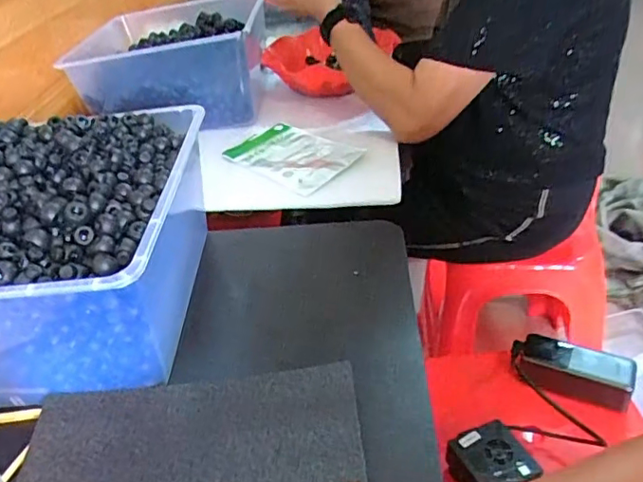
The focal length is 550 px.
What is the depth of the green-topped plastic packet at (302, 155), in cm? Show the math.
Opposite edges: (222, 154), (365, 150)
True size ≈ 19.4 cm
Size in the image = √((365 − 222)² + (154 − 150)²) = 143 px
Distance from the camera = focal length × true size / size in the image = 550 × 19.4 / 143 = 74.6 cm
